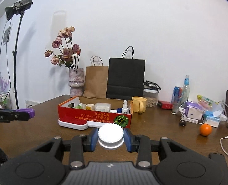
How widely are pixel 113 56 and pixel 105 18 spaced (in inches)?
14.49

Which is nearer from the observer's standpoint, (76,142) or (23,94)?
(76,142)

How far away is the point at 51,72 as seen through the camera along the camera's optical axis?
3.506 ft

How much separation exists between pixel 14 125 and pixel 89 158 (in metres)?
0.406

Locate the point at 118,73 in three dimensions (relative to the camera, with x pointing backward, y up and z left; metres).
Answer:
(-0.802, 0.134, -0.028)

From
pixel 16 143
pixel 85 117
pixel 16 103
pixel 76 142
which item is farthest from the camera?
pixel 16 103

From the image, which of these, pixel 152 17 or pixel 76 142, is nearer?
pixel 76 142

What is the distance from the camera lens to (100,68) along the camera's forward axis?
0.883 m

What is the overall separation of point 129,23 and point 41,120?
0.917 m

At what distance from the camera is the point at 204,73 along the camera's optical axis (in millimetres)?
726

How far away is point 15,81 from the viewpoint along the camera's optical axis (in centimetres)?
80.3

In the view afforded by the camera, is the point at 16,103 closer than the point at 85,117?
No

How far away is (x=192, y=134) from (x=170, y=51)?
0.636m

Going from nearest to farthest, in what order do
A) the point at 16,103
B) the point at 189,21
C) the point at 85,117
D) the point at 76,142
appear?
the point at 76,142
the point at 85,117
the point at 189,21
the point at 16,103

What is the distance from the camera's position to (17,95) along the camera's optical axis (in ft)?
4.247

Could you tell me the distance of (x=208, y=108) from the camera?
666 mm

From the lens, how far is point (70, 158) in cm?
5.7

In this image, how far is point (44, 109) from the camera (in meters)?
0.612

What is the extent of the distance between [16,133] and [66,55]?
2.050 feet

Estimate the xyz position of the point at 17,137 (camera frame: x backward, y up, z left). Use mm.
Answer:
(-295, -160, 366)

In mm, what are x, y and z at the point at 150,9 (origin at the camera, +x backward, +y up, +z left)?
(-749, 709, -304)

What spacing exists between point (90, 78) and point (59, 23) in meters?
0.743

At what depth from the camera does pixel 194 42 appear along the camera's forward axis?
2.323 feet
